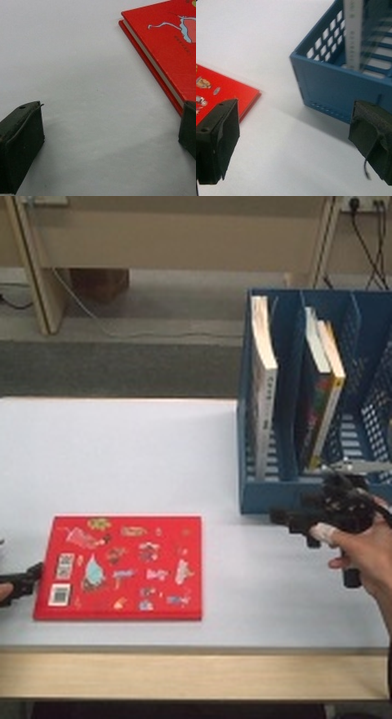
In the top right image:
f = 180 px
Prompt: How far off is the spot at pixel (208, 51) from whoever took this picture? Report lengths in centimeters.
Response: 36.0 centimeters.

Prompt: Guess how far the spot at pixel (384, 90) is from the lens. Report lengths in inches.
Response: 5.4 inches.

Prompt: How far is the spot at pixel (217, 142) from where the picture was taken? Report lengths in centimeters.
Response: 6.6 centimeters.

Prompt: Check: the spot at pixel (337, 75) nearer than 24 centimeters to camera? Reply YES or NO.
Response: YES.

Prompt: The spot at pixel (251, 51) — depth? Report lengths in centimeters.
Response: 32.7 centimeters.

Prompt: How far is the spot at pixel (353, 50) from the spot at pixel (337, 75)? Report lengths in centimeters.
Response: 7.1 centimeters.

